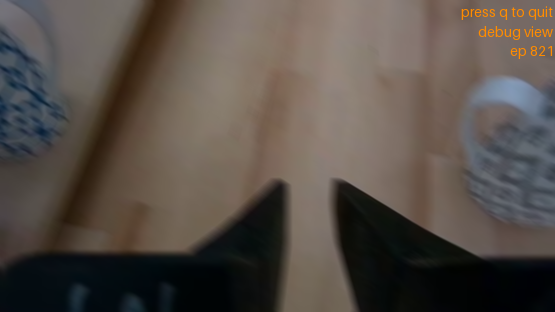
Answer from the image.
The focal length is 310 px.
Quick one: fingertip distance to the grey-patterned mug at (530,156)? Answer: Roughly 12.8 centimetres.
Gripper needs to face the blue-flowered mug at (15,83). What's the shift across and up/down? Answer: Left: 15.7 centimetres and up: 3.0 centimetres.
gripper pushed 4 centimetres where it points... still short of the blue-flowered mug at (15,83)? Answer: Yes.
